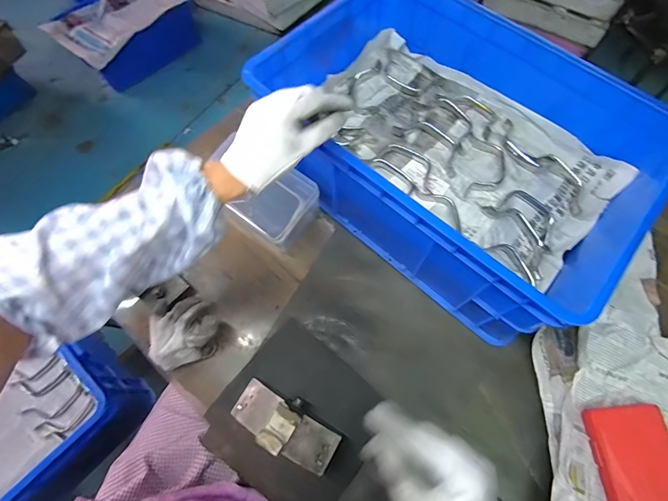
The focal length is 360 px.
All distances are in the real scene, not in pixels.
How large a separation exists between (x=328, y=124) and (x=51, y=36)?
203.2 cm

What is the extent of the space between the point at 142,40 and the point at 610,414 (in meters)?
2.168

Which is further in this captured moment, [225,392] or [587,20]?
[587,20]

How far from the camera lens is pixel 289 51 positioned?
20.50 inches

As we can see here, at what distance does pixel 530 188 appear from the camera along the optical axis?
0.550m

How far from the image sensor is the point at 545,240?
54.9cm

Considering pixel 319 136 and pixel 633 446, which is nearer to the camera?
pixel 319 136

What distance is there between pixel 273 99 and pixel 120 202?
17.4cm

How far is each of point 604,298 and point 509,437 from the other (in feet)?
0.871

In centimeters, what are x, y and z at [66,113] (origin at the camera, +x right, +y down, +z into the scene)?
(-126.3, -65.5, 175.2)

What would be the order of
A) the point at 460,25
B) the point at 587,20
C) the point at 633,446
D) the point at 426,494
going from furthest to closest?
the point at 587,20 > the point at 460,25 > the point at 633,446 > the point at 426,494

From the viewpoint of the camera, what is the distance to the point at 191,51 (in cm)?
184.8

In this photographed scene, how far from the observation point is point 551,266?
1.739 ft

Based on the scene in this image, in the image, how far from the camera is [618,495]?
1.522 ft

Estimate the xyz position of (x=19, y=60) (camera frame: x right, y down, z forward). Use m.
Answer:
(-1.448, -0.879, 1.710)

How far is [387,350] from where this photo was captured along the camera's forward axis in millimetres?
582

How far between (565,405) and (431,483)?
0.337 m

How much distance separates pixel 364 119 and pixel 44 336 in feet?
1.718

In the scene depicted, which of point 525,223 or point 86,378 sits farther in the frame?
point 86,378

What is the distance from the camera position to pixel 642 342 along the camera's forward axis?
19.79 inches

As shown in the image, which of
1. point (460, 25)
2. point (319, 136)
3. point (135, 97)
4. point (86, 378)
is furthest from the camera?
point (135, 97)

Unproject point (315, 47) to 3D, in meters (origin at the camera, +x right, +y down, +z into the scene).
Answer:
(-0.028, -0.320, 0.558)

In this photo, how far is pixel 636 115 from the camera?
18.77 inches
